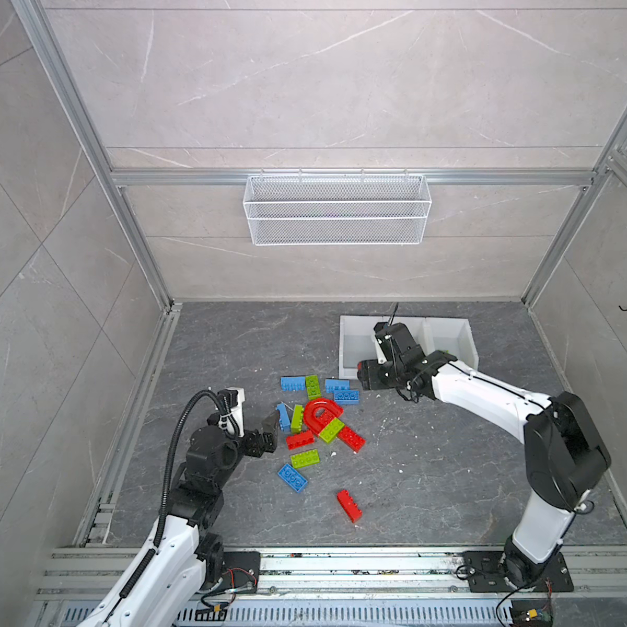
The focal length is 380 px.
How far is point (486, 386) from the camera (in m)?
0.573
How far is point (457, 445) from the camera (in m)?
0.924
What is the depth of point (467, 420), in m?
0.967
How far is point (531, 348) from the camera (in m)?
1.118
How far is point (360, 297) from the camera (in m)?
1.263
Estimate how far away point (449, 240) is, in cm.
110.5
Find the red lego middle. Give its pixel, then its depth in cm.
(355, 441), 91.5 cm
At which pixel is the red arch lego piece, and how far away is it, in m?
(318, 414), 0.973 m
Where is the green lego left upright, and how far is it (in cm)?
(297, 420), 93.8 cm
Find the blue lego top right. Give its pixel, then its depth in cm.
(344, 397), 98.7 cm
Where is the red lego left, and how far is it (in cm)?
(303, 438), 91.9 cm
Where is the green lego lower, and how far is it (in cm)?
(313, 455), 89.9 cm
